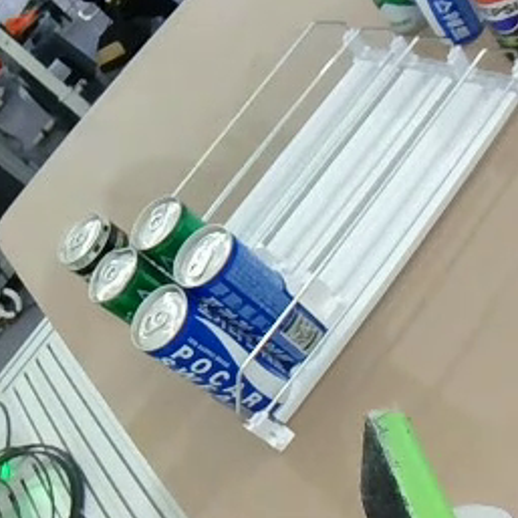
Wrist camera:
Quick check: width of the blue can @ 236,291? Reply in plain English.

I'd put it at 5.6 cm.

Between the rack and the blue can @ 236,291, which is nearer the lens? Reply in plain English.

Should be the blue can.

